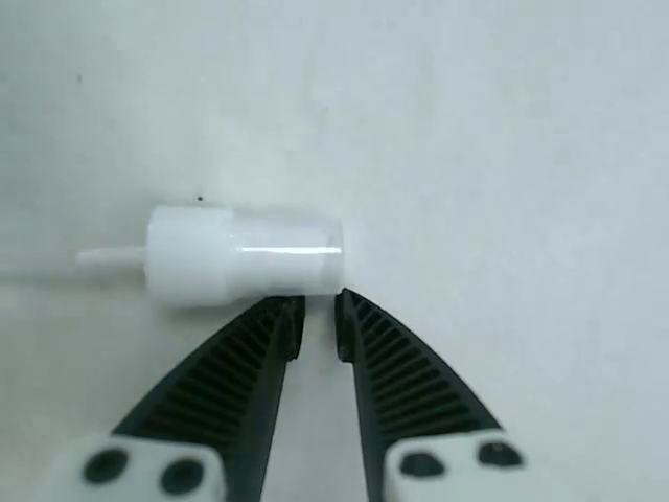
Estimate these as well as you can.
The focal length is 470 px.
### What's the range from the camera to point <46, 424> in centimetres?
Around 15.1 cm

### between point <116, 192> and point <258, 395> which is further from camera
Point <116, 192>

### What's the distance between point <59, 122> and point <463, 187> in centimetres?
Around 12.3 cm

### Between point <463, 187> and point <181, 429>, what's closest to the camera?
Point <181, 429>

